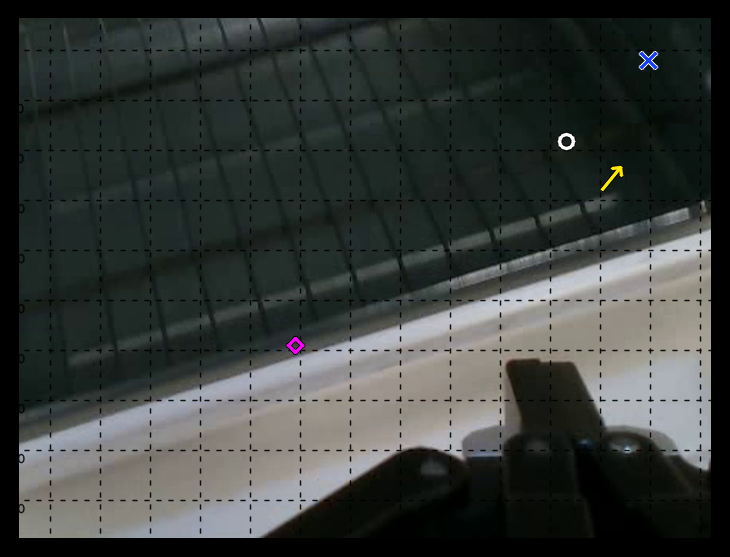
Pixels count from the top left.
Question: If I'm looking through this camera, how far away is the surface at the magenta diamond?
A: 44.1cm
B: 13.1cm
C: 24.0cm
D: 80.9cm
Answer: A

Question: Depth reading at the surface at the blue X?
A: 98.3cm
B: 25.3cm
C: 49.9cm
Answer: C

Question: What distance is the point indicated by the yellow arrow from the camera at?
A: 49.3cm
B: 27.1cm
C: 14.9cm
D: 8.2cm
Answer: A

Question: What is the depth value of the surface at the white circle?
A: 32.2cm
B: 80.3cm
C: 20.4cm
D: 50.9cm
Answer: D

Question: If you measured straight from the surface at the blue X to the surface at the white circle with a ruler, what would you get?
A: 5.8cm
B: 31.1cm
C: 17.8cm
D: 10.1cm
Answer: A

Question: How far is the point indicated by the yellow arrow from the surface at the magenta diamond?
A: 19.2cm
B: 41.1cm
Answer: A

